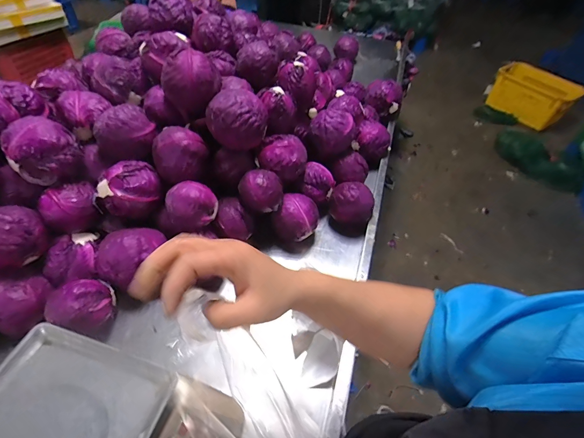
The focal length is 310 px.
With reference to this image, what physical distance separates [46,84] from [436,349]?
0.869m

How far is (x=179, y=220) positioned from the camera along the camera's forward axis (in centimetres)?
59.1

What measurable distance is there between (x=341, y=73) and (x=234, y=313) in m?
1.124

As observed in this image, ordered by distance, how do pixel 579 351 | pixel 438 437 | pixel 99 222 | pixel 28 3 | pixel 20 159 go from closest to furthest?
pixel 579 351 < pixel 438 437 < pixel 20 159 < pixel 99 222 < pixel 28 3

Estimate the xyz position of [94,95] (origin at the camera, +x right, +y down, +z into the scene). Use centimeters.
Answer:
(-41.5, -25.9, 64.9)

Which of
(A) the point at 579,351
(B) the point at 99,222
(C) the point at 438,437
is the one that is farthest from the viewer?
(B) the point at 99,222

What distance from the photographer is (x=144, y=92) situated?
0.703 m

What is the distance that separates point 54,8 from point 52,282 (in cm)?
228.8

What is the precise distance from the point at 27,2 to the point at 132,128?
6.957 feet

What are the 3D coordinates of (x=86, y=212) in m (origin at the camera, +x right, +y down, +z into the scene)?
(-0.387, -0.012, 0.585)

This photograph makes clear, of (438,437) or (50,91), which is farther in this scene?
(50,91)

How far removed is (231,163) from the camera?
0.678 m

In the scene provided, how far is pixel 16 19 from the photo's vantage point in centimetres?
180.7

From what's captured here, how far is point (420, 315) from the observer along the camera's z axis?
318mm

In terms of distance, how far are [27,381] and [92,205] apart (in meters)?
0.295

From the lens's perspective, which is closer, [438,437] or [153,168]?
[438,437]

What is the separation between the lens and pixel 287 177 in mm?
699

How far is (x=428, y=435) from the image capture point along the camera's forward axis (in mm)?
251

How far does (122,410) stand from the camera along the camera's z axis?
0.416 meters

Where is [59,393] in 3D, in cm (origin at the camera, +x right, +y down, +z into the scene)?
(-32.0, 24.0, 42.8)

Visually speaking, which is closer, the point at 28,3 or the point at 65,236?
the point at 65,236

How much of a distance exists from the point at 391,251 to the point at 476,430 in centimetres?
142.8

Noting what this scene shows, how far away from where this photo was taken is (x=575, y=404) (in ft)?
0.595
